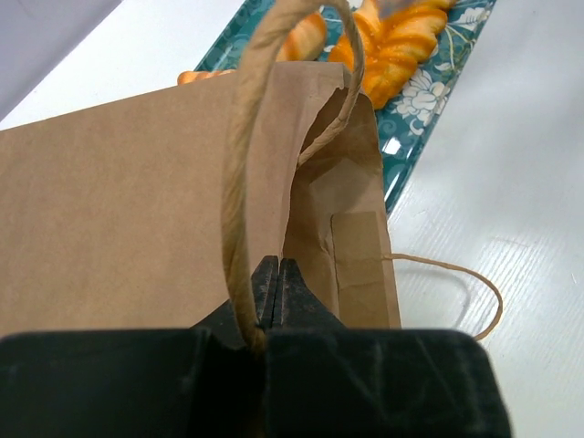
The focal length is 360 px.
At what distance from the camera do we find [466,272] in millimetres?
320

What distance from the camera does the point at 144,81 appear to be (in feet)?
1.39

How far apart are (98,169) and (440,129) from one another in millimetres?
317

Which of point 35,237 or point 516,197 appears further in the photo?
point 516,197

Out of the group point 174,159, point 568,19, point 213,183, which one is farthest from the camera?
point 568,19

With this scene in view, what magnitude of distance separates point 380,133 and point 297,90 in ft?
0.70

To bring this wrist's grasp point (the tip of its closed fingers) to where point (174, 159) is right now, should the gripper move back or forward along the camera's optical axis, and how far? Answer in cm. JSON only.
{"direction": "forward", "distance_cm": 7.3}

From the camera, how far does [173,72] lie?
42.4 cm

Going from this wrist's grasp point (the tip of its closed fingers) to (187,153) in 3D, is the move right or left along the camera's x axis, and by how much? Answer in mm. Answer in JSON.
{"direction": "left", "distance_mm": 60}

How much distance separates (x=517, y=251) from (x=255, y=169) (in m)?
0.27

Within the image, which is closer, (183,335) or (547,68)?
(183,335)

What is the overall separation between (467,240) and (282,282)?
273 millimetres

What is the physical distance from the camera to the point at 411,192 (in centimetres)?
35.0

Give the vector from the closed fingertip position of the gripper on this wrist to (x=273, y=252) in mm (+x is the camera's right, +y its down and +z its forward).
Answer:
(-3, -4, 5)

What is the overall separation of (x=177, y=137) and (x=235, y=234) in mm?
182

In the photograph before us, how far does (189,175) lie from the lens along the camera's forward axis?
213 millimetres

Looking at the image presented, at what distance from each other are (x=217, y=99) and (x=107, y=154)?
88 mm

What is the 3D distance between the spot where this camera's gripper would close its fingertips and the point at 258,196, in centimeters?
4.0

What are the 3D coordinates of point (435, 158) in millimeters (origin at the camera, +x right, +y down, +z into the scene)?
(142, -66, 358)

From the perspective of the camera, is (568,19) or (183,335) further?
(568,19)

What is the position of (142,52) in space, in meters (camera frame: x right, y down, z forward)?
(-0.189, -0.213, 0.440)

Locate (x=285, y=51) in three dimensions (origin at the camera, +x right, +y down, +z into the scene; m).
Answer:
(-0.010, -0.181, 0.373)

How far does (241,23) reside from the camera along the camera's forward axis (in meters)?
0.43

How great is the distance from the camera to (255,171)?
0.18m

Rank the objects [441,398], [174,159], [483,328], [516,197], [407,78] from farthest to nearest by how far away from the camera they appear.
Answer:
[407,78], [516,197], [483,328], [174,159], [441,398]

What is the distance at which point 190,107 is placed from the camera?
228 millimetres

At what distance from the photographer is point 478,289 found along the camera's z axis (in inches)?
12.43
